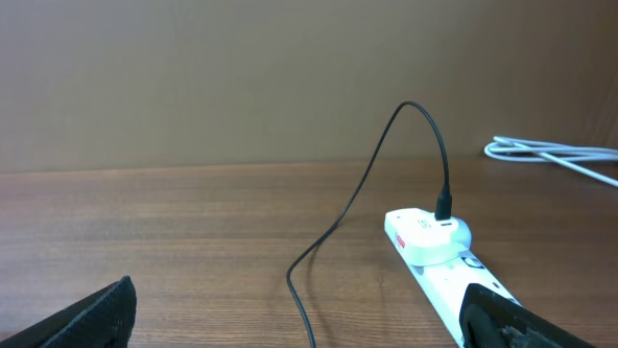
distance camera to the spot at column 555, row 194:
485 mm.
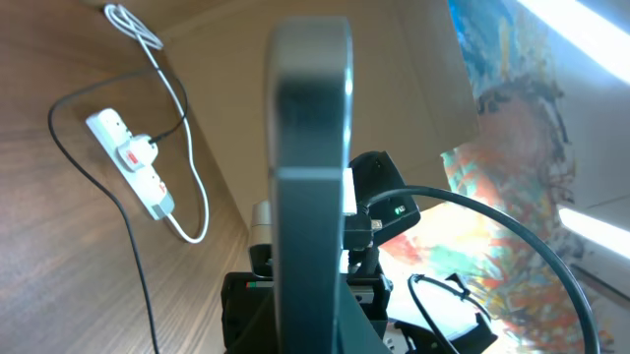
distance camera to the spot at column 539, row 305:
2732 mm.
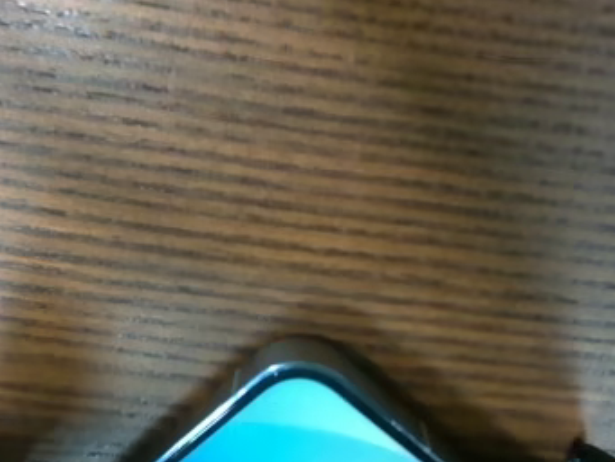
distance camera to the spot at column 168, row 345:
85 mm.
